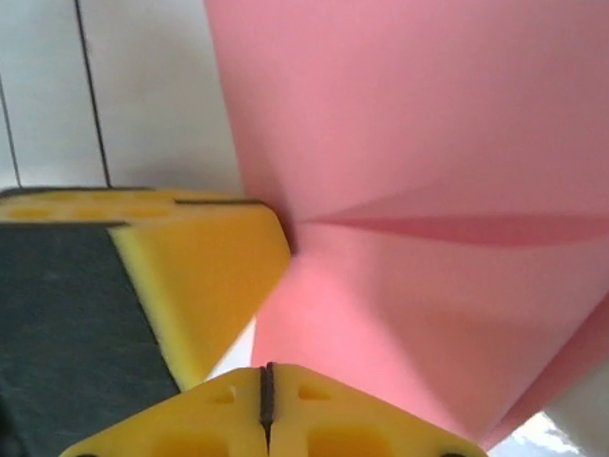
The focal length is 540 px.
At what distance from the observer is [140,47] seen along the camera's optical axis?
153 millimetres

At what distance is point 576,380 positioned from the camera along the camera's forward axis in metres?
0.087

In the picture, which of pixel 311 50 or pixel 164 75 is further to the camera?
pixel 164 75

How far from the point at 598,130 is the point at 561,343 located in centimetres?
3.3

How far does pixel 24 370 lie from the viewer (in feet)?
0.315

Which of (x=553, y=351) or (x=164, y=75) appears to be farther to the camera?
(x=164, y=75)

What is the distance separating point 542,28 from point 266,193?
0.069m

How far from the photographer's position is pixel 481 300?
3.76 inches

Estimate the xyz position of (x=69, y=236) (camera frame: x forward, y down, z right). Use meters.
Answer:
(0.092, 0.001, -0.041)

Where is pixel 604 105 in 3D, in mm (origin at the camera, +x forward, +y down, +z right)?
(76, -17, 40)

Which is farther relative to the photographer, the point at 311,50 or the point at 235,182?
the point at 235,182

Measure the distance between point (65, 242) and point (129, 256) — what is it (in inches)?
0.45

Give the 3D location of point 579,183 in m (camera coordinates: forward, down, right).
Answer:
(0.080, -0.006, 0.039)

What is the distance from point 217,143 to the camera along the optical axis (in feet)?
0.450

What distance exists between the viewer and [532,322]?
0.296 feet

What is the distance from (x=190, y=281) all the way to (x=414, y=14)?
62 mm

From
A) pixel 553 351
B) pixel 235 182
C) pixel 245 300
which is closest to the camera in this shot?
pixel 553 351

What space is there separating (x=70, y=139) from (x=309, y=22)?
0.131 metres

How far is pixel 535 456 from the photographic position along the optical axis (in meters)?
0.095

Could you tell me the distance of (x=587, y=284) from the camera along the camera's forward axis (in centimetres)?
8.3

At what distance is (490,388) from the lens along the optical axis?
98 millimetres

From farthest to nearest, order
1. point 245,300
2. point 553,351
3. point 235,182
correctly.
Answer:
point 235,182, point 245,300, point 553,351

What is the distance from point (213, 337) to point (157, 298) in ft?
0.050
